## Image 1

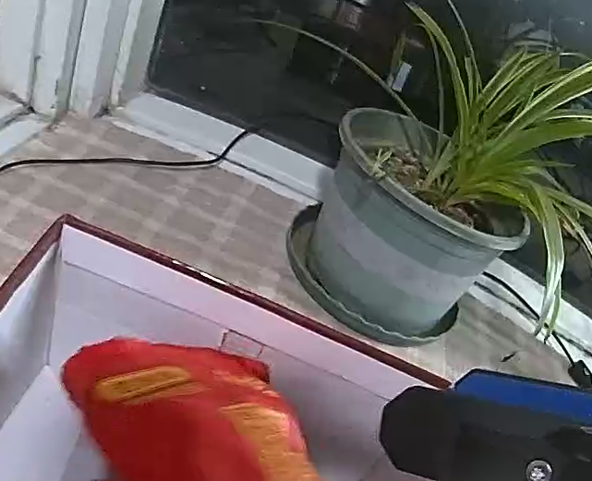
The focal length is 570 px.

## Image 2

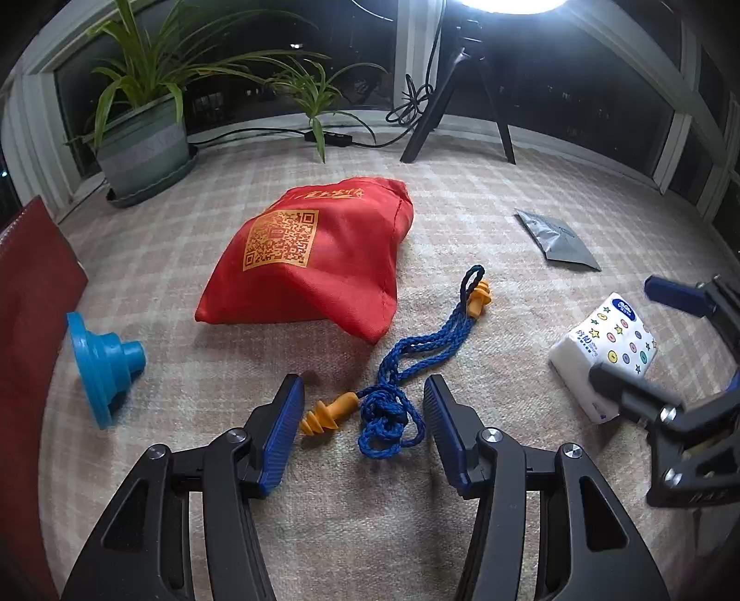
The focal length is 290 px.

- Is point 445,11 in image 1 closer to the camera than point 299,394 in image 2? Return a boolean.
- false
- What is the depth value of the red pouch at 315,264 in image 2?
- approximately 12.0 centimeters
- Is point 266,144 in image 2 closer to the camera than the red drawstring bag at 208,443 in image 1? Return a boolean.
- false
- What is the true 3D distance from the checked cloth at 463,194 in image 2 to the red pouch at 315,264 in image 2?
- approximately 19.1 centimeters
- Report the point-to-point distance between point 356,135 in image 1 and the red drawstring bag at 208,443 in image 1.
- approximately 30.7 centimeters
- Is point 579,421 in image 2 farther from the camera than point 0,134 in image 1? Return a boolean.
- false
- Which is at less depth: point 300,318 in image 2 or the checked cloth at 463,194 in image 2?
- point 300,318 in image 2
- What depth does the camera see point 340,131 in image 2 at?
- approximately 35.6 centimeters
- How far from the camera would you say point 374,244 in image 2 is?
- approximately 13.6 centimeters
